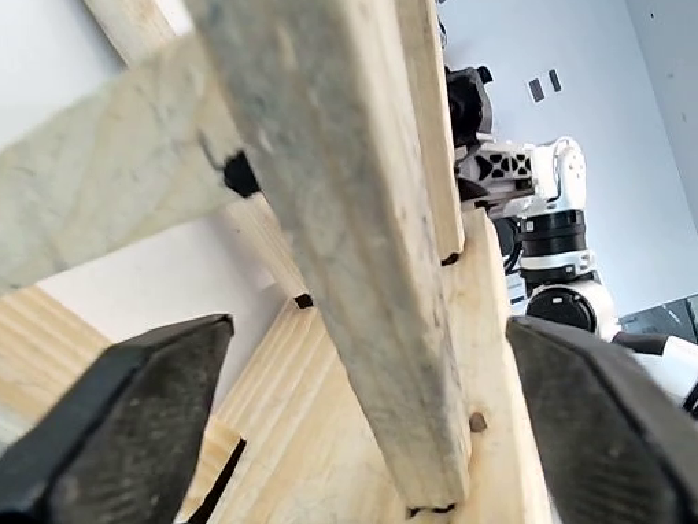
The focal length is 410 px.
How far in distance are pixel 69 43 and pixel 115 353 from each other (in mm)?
233

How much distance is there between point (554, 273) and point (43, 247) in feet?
1.294

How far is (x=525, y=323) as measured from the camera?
0.281ft

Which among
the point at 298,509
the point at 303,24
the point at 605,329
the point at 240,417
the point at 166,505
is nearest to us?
the point at 303,24

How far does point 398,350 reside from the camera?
2.80 inches

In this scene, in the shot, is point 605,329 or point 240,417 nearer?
point 240,417

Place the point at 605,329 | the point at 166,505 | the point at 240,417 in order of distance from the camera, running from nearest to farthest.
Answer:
the point at 166,505
the point at 240,417
the point at 605,329

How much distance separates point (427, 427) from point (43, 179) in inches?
3.51

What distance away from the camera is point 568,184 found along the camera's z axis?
1.218 feet

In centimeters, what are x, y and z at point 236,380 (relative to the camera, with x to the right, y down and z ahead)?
(-6.7, 7.1, 24.4)

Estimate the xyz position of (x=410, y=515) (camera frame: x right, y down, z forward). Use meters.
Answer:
(0.015, 0.063, 0.099)

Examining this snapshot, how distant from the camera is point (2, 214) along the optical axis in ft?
0.290

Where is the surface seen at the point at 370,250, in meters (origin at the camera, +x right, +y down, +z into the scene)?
(0.003, -0.002, 0.061)

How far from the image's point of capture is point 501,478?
95 millimetres

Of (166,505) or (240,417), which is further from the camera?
(240,417)

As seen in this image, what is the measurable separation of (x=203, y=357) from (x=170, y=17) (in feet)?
1.030

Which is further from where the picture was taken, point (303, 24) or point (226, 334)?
point (226, 334)

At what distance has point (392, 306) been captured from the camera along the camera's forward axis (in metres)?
0.066

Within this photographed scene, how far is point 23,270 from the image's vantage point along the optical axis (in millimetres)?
94

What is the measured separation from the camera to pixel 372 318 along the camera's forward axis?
0.224 feet

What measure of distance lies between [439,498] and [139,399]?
0.070 metres

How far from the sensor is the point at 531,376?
0.081 metres

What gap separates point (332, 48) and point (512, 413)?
0.328 ft
